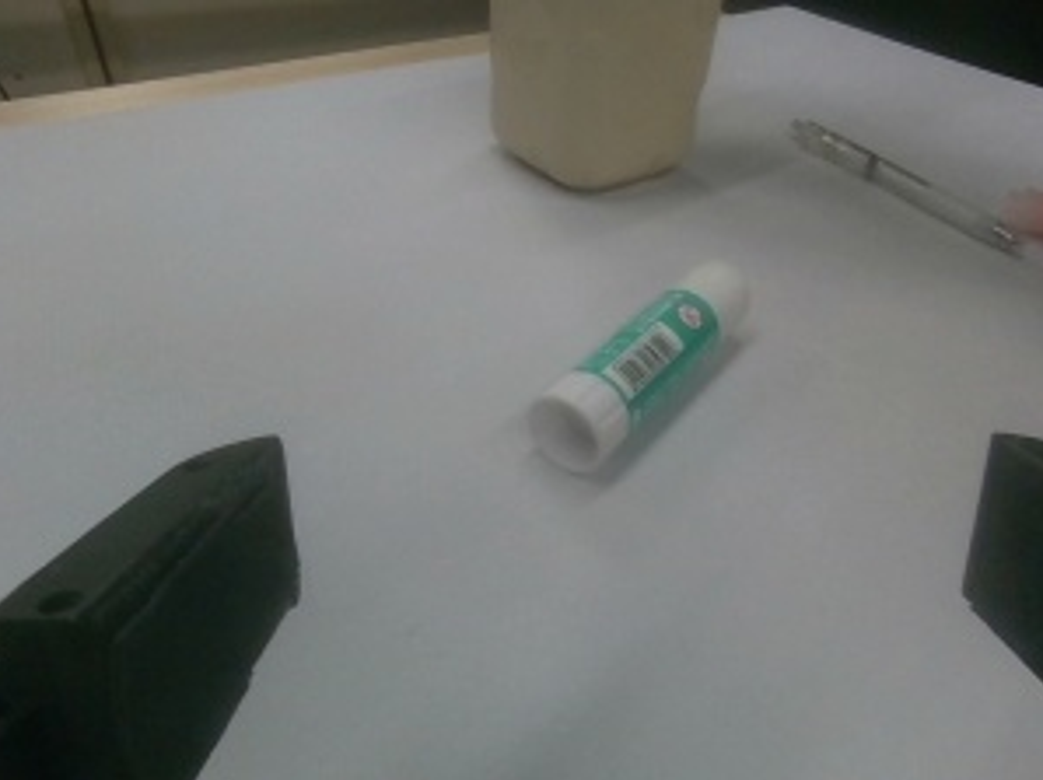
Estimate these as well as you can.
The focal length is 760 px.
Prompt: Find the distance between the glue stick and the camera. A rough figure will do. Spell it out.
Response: Twenty-one centimetres.

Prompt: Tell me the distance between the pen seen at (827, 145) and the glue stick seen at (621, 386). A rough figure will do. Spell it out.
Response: Twenty-seven centimetres.

